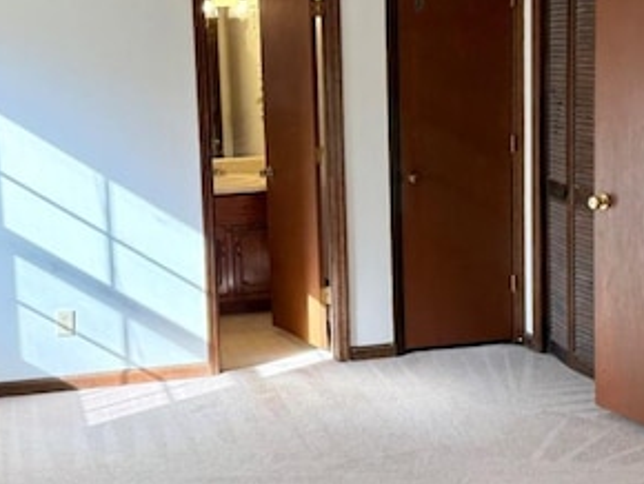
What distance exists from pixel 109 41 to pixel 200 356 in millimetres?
1539

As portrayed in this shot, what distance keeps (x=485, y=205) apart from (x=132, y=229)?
175cm

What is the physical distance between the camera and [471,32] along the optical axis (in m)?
5.25

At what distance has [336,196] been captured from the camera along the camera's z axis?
5.25 meters

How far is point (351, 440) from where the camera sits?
4286 mm

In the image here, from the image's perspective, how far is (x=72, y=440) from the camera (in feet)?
14.3

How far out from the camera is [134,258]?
499 cm

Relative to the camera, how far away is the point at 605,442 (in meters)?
4.21

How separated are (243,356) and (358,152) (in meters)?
1.20

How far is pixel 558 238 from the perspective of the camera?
5.21 meters

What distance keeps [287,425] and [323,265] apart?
114 cm

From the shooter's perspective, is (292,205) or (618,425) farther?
(292,205)

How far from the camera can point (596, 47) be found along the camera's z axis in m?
4.39

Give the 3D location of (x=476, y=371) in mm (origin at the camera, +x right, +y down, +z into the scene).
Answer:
(719, 606, 5144)

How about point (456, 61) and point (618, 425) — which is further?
point (456, 61)

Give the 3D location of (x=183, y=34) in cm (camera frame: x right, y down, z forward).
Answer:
(-63, -94, 487)

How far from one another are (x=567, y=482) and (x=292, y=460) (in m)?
1.00

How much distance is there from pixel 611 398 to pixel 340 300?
55.6 inches

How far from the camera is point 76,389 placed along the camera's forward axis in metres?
5.00

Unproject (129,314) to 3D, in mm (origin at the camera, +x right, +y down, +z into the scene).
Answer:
(-896, 335, 5030)
